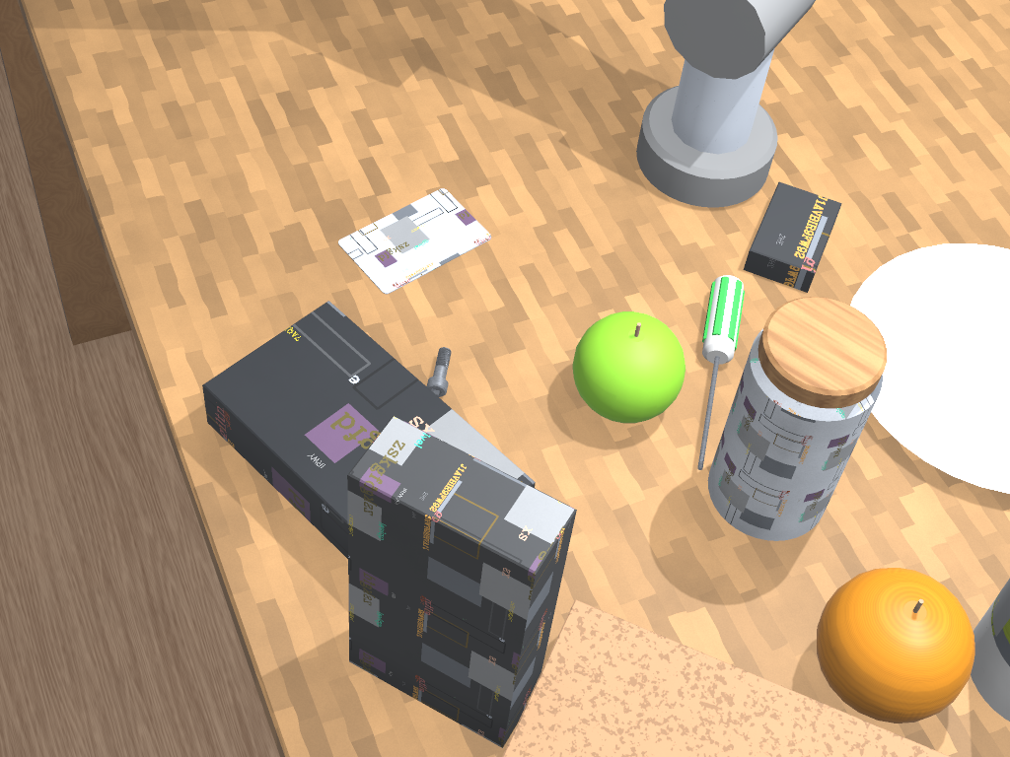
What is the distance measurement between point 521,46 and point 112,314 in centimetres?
79.6

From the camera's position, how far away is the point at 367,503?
2.180 feet

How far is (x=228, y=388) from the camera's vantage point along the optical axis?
85.2 cm

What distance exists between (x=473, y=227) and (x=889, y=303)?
10.66 inches

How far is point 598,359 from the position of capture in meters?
0.868

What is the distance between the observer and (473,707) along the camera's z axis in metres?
0.760

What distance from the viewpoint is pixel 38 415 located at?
1.683 metres

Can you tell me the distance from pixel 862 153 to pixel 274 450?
1.588ft

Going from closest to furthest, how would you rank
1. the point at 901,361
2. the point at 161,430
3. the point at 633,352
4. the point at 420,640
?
the point at 420,640 → the point at 633,352 → the point at 901,361 → the point at 161,430

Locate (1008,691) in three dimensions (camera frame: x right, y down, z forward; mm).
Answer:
(263, 164, 794)

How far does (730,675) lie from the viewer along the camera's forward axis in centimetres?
77.7

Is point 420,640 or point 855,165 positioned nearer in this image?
point 420,640

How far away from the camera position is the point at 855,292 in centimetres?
98.4

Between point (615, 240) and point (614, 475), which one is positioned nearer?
point (614, 475)

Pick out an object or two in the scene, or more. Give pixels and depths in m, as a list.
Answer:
- box (452, 578): 0.673 m
- bolt (440, 373): 0.906 m

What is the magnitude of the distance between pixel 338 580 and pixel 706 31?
0.393 m

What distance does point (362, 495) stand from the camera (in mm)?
661

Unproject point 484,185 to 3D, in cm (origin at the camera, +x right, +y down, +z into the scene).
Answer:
(-1.4, -12.9, 101.5)
